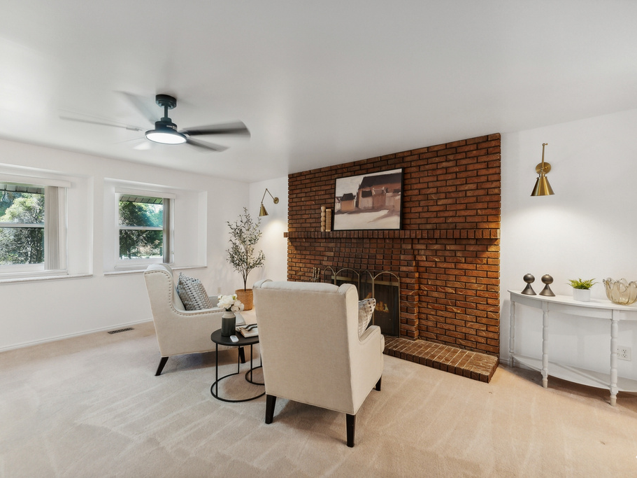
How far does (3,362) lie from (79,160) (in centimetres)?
243

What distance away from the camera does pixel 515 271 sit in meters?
3.21

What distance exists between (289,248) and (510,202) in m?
3.26

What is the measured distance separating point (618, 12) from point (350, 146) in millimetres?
2445

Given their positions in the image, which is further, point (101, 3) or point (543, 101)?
point (543, 101)

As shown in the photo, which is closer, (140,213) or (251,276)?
(140,213)

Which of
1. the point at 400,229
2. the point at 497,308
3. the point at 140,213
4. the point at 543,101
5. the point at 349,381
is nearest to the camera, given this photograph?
the point at 349,381

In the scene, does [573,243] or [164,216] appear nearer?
[573,243]

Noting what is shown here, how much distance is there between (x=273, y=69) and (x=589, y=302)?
308 cm

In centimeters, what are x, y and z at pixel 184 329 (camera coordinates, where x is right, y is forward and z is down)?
(-125, 283, 84)

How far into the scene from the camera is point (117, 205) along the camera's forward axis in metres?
4.60

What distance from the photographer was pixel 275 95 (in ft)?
7.77

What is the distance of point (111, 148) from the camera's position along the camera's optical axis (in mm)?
3664

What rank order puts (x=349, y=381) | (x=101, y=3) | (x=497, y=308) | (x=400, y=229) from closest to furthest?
1. (x=101, y=3)
2. (x=349, y=381)
3. (x=497, y=308)
4. (x=400, y=229)

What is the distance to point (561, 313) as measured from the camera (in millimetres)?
2969

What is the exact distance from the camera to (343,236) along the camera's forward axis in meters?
4.42

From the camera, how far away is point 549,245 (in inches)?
119

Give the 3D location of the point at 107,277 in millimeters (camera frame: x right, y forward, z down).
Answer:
(-2937, 4209, 535)

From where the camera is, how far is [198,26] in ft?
5.17

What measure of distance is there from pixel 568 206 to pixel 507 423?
2006mm

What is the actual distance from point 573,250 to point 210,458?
3.38 meters

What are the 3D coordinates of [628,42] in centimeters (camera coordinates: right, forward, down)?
(170, 176, -108)

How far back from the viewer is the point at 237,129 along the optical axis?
251 centimetres
